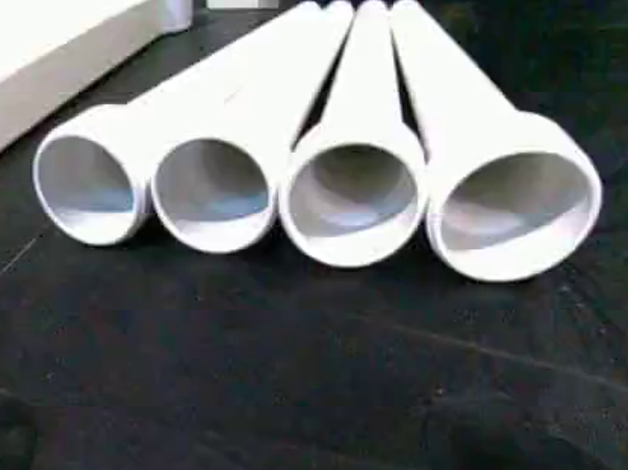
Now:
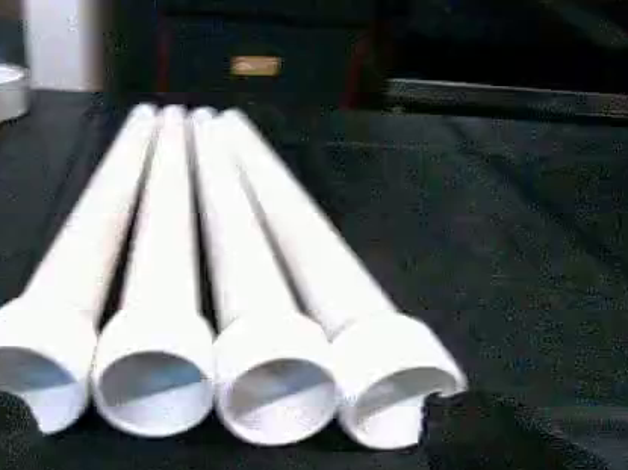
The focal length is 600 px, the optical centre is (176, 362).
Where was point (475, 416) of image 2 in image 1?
on the gripper
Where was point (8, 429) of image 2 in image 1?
on the gripper
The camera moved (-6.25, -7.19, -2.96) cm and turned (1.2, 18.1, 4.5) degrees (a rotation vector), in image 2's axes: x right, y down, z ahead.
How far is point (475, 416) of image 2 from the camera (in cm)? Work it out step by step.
Same point in image 1: it moves with the camera, so can't triangulate
Estimated depth ~ 8.3 cm
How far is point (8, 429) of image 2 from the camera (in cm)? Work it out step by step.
Same point in image 1: it moves with the camera, so can't triangulate
Estimated depth ~ 9.0 cm
